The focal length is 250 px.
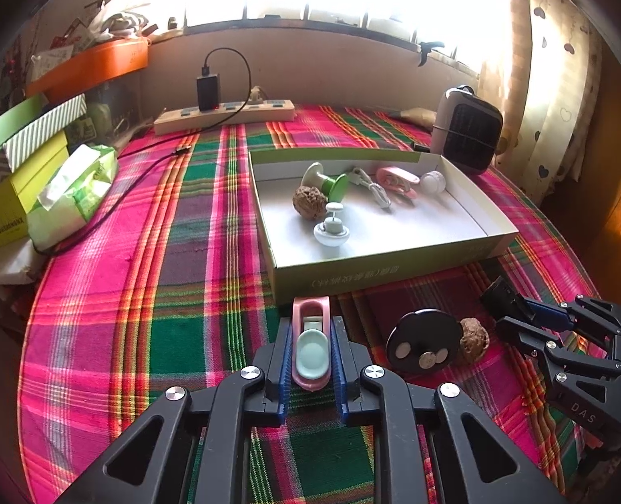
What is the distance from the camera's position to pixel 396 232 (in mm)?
209

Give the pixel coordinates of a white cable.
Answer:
[374, 188]

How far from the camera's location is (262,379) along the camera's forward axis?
0.073 metres

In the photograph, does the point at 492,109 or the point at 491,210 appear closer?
the point at 491,210

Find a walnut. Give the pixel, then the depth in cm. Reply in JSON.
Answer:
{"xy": [308, 202], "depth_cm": 18.8}

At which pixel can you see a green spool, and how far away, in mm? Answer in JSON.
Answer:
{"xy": [330, 183], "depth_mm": 201}

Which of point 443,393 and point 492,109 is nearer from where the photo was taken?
point 443,393

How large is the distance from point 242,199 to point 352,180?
0.113 metres

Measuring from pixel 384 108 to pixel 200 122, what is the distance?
0.450m

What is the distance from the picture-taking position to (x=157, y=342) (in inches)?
4.80

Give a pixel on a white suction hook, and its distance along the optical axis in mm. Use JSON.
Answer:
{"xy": [331, 230], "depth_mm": 174}

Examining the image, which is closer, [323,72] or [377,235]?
[377,235]

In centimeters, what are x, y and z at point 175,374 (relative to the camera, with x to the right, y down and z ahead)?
(-7.6, 6.8, 11.2)

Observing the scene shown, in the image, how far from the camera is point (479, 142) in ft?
0.965

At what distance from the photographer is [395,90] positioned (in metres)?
0.510

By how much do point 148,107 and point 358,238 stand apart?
1.919 feet

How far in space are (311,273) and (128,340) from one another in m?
0.125

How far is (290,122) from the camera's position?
1.275ft

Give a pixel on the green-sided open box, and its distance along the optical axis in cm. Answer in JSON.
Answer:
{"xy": [390, 265], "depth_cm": 14.9}

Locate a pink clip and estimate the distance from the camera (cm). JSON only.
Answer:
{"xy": [396, 182], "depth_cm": 24.2}

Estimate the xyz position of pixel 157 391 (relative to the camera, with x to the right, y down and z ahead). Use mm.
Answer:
(-86, 77, 102)

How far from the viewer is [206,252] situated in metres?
0.173

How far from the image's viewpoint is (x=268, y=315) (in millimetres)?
145
